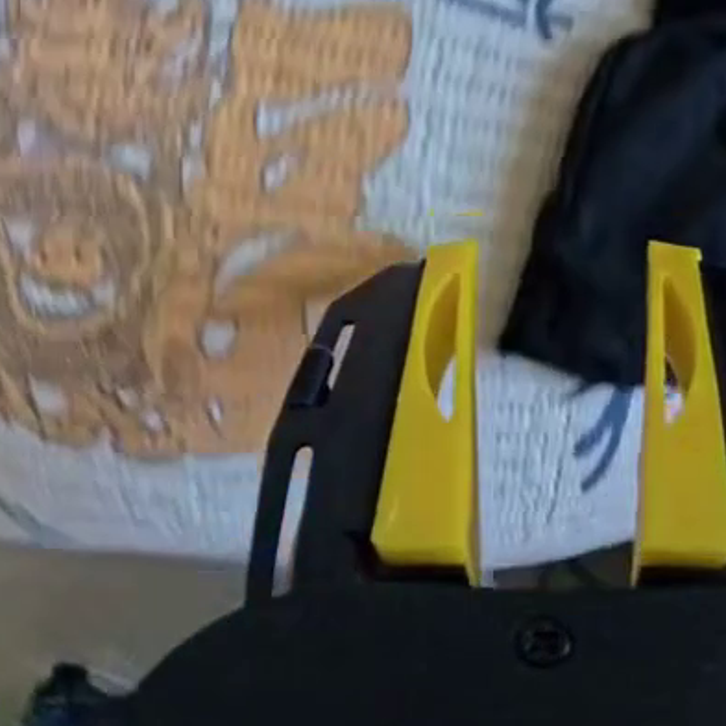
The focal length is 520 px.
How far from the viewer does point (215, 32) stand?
0.153m

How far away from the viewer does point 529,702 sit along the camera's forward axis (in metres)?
0.048

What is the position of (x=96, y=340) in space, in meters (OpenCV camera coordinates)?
(-0.092, -0.003, 0.177)

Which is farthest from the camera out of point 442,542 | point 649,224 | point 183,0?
point 649,224

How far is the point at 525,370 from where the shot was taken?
8.20 inches

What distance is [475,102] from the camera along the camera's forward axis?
0.170 metres

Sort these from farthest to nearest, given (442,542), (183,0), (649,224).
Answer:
(649,224) > (183,0) > (442,542)

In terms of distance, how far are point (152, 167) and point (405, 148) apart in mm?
87

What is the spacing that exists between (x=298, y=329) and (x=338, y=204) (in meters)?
0.045

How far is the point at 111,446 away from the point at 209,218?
3.42 inches

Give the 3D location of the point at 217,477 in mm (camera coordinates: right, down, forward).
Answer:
(-54, 42, 197)

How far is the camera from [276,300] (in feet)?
0.600

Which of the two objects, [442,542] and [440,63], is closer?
[442,542]

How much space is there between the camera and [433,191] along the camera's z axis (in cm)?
18.0

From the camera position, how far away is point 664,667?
45 mm

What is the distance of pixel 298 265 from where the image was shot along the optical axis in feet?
0.593

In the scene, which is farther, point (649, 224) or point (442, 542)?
point (649, 224)

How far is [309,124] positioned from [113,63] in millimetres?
72

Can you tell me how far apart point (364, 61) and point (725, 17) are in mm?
166

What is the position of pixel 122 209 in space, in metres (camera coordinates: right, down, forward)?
(-0.083, -0.045, 0.167)

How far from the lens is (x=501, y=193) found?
0.183m

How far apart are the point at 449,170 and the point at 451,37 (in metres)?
0.049

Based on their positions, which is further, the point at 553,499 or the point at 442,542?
the point at 553,499
